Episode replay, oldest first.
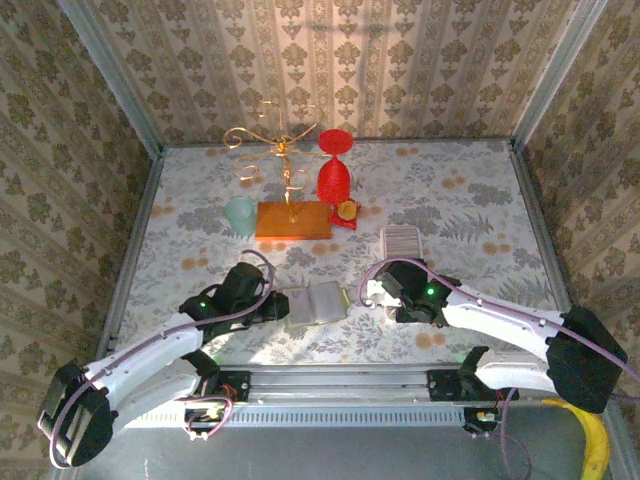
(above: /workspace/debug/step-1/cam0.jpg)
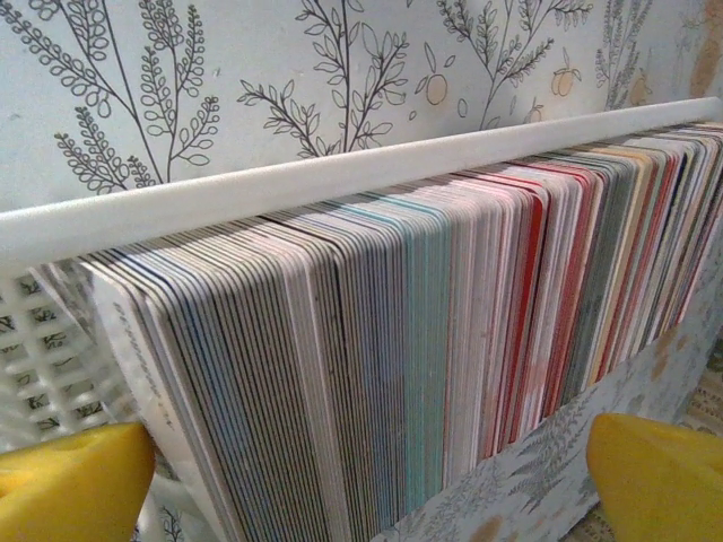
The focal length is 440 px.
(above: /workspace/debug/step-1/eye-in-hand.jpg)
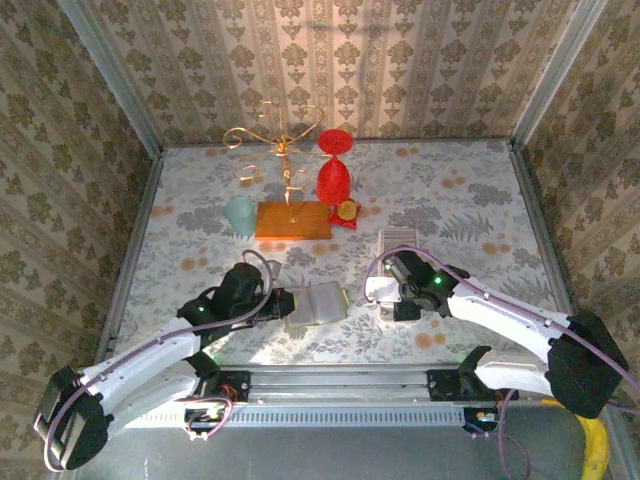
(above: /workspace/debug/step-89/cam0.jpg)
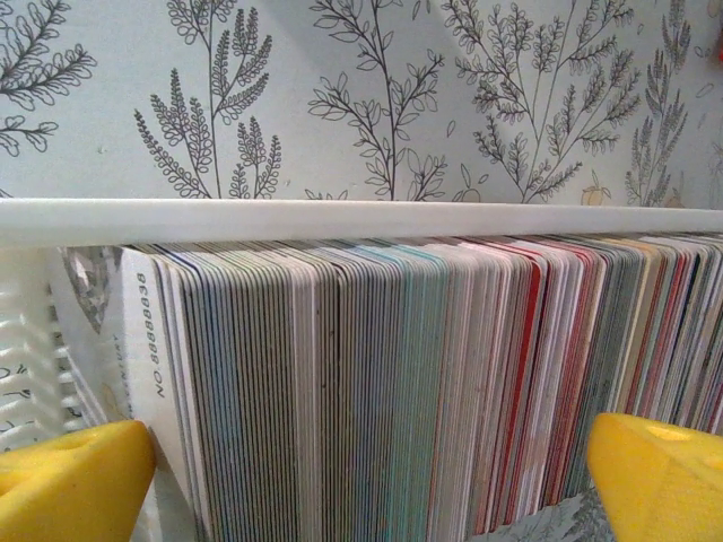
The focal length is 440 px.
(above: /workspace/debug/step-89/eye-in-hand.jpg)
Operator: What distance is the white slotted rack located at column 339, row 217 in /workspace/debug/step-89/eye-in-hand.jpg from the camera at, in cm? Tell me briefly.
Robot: Close to 10.2 centimeters.
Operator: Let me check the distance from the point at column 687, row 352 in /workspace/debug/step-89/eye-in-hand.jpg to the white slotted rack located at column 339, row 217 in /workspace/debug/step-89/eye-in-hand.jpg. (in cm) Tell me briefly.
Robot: Estimated: 13.2 centimeters.
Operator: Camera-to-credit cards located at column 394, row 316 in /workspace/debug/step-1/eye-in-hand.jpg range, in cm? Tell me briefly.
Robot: Maybe 8.3 centimeters.
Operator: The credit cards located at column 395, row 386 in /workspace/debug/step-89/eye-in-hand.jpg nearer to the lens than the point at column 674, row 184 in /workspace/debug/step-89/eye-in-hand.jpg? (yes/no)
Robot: Yes.
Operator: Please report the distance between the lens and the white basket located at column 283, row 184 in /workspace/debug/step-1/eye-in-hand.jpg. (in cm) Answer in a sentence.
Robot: The camera is 7.8 centimeters from the white basket located at column 283, row 184 in /workspace/debug/step-1/eye-in-hand.jpg.
